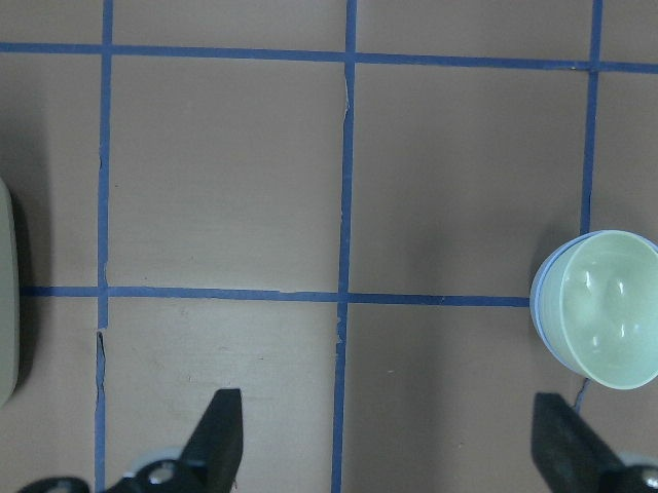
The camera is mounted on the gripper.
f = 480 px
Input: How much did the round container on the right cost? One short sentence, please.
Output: I can't tell its price from the photo.
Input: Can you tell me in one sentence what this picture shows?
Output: A gripper's dark fingers reach in at the bottom over a beige surface divided into squares by blue lines, with a pale green bowl or cup on the right and part of a light-coloured object at the left edge.
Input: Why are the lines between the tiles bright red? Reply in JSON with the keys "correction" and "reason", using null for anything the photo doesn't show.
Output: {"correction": "The lines between the tiles are blue, not bright red.", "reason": null}
Input: Which of these is closer to the viewer: the spot at <623, 473> or the spot at <175, 358>?
Output: the spot at <623, 473>
